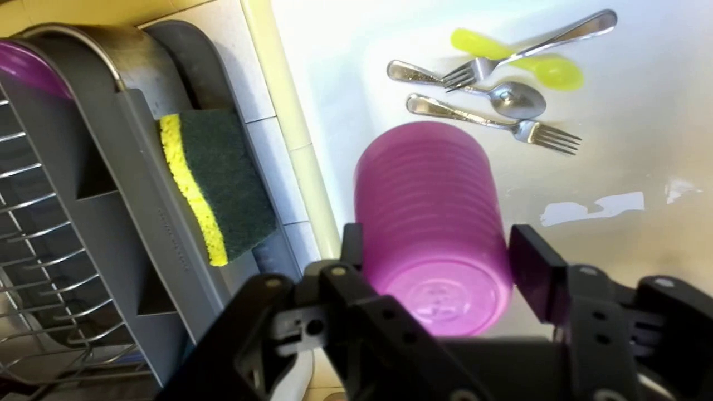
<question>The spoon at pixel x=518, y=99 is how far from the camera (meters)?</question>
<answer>Close to 0.491 meters.</answer>
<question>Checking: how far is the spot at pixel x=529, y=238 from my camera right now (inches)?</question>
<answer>It's about 5.8 inches away.</answer>
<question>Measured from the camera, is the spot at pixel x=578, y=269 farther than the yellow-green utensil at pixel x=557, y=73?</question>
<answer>No</answer>
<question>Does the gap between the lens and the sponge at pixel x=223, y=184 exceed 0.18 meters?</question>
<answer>Yes</answer>
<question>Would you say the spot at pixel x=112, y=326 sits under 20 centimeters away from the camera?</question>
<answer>No</answer>
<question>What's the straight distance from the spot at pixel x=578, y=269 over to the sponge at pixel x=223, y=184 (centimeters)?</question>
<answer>roughly 26.1 centimeters</answer>
